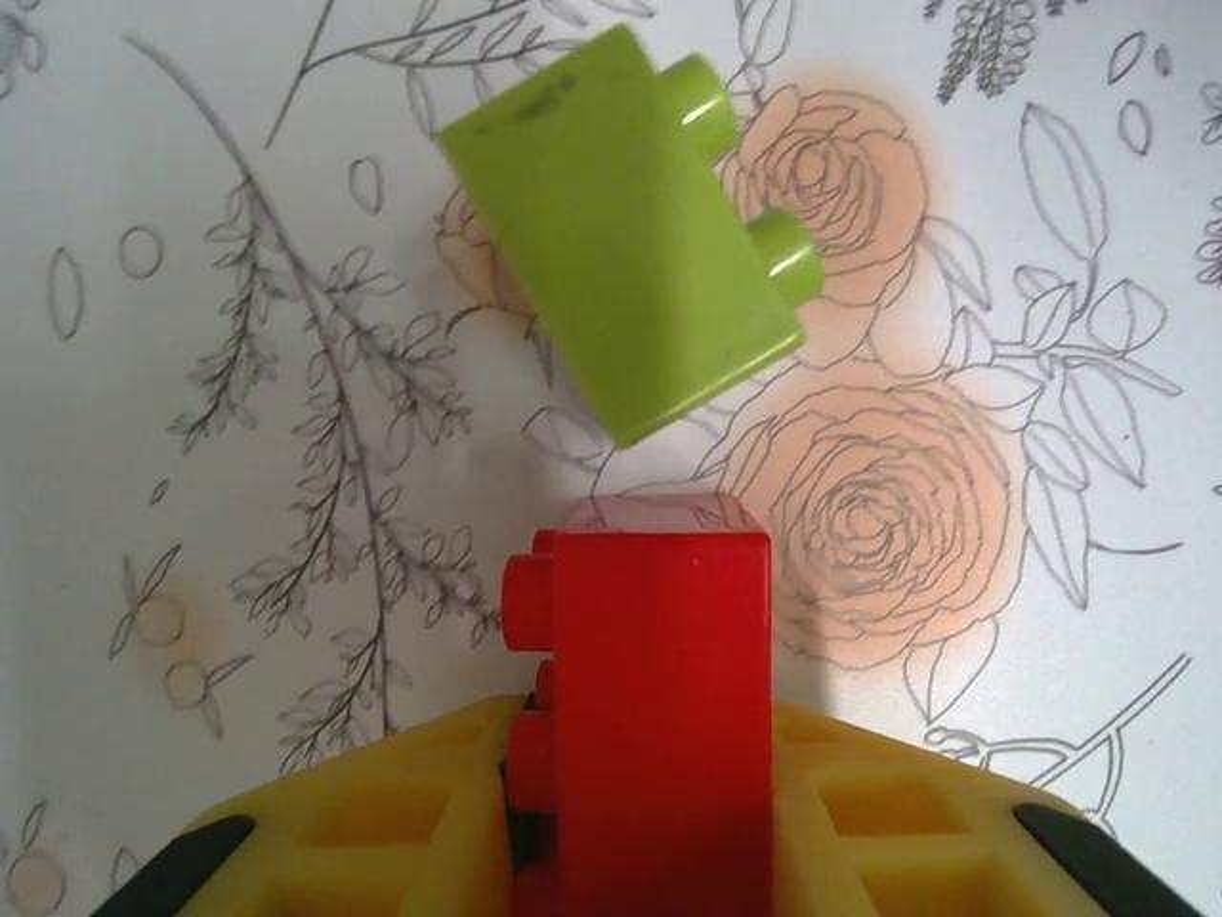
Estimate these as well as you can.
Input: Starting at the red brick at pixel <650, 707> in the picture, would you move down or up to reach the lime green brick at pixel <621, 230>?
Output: up
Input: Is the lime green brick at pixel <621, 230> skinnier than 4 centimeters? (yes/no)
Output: yes
